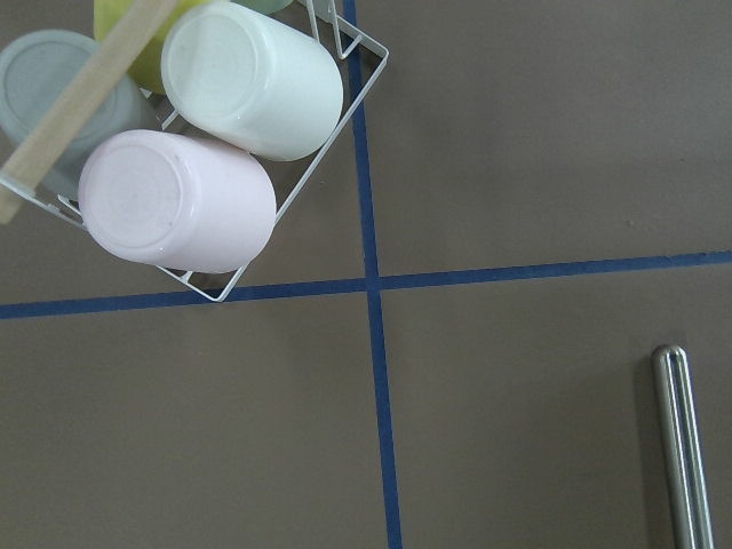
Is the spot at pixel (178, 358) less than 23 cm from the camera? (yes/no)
no
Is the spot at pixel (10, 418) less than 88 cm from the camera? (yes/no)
yes
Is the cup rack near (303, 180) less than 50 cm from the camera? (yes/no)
yes
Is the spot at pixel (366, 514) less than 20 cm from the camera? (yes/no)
no
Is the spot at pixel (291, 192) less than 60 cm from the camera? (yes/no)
yes
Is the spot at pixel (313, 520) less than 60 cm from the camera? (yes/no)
yes
